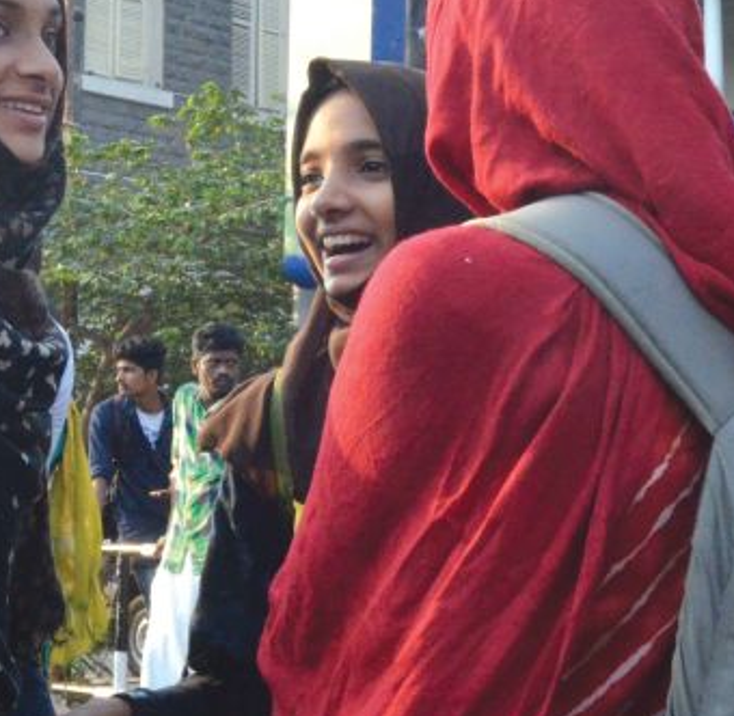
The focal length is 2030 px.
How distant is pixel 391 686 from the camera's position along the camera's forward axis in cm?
168

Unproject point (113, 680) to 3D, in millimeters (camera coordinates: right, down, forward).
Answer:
(-1425, 1812, 11390)

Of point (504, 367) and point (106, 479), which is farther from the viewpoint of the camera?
point (106, 479)

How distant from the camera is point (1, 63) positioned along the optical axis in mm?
2262

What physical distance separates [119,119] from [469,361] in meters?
19.8

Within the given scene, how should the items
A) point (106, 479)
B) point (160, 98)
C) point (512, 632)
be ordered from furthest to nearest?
1. point (160, 98)
2. point (106, 479)
3. point (512, 632)

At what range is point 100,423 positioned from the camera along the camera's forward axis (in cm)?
1201

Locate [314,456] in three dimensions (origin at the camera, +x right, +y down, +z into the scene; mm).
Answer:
(-68, 125, 2600)

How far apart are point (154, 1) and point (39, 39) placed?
19.6 meters

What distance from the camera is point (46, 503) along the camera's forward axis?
2447 mm

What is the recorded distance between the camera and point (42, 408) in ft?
7.48

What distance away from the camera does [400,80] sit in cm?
267

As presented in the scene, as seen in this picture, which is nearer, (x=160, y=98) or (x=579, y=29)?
(x=579, y=29)

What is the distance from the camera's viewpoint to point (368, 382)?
1.73m

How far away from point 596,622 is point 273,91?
22.2m

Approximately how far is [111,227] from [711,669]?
16539mm

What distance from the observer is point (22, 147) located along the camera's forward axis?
2.28 m

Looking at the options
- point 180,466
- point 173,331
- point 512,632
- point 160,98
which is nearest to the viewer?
point 512,632

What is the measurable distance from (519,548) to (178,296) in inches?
638

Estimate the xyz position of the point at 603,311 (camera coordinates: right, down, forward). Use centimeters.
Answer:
(19, -4, 168)

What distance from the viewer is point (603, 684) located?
1.68m

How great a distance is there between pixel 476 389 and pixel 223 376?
347 inches
